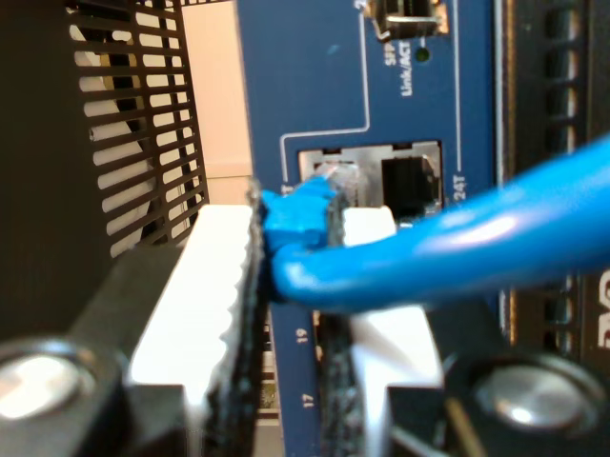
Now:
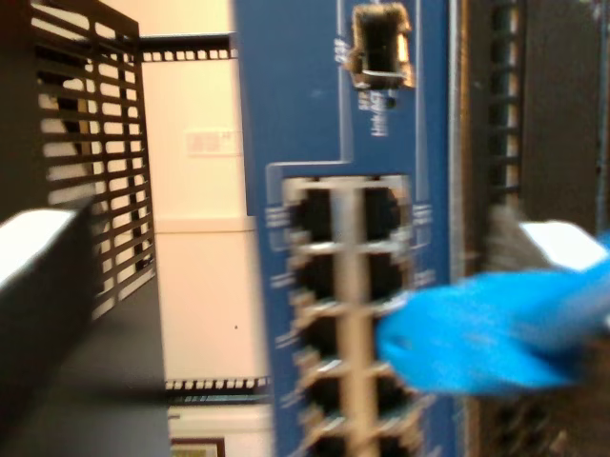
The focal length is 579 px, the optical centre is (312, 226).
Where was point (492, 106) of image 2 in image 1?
[548, 53]
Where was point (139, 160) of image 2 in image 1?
[186, 112]
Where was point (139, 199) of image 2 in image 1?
[189, 152]
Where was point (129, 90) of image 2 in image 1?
[171, 39]
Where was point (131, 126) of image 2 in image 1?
[176, 76]
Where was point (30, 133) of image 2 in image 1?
[69, 94]
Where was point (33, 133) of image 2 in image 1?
[72, 94]
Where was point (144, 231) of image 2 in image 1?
[196, 184]
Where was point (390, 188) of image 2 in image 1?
[425, 157]
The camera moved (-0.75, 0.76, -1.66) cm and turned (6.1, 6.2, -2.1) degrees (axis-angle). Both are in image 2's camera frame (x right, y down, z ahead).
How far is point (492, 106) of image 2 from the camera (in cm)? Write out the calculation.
Same point in image 1: (548, 53)
Lens distortion: small
Without the rotation = (548, 53) rotated by (-6.1, -6.2, 2.1) degrees = (478, 130)
Parallax in y = 130 - 106 = 24 px
Pixels from centre = 130 - 226 = -96 px
Depth = (focal length × move down - pixels from centre × move ahead) / parallax = (579 × 0.76 - (-96) × (-1.66)) / 24 = (440.04 - 159.36) / 24 = 280.68 / 24 = 11.7 cm
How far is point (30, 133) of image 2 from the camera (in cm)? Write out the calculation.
Same point in image 1: (69, 94)
Lens distortion: small
Without the rotation = (69, 94) rotated by (-6.1, -6.2, 2.1) degrees = (1, 142)
Parallax in x = 1 - 30 = -29 px
Pixels from centre = 1 - 312 = -311 px
Depth = (focal length × move right - pixels from centre × move ahead) / parallax = (579 × (-0.75) - (-311) × (-1.66)) / (-29) = (-434.25 - 516.26) / (-29) = -950.51 / (-29) = 32.8 cm
